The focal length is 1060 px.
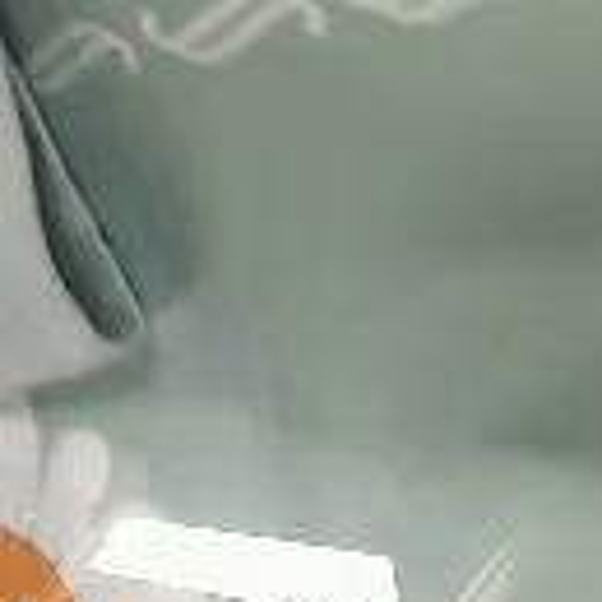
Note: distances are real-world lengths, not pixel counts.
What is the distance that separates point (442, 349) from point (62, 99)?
3.14 inches

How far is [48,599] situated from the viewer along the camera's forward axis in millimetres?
248

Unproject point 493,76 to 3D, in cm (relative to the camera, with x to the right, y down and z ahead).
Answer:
(2.5, -2.9, 14.9)

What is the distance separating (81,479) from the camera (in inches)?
8.87

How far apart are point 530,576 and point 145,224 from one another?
0.088 meters

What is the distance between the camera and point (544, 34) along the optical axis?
144 millimetres

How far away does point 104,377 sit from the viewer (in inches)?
8.25

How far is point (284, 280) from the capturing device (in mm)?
179

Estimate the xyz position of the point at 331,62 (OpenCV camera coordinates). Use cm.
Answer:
(0.4, -3.4, 16.1)

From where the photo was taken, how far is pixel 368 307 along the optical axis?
0.172 meters

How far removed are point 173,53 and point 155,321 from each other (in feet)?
0.162

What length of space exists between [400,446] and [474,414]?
15mm

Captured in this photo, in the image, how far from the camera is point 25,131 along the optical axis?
194 mm

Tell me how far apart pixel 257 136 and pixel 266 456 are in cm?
5.9

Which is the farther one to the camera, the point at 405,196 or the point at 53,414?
the point at 53,414

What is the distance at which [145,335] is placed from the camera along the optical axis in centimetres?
19.9

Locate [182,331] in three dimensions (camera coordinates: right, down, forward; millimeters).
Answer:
(-22, 5, 195)

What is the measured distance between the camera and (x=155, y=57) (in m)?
0.176

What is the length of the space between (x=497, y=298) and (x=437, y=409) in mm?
22
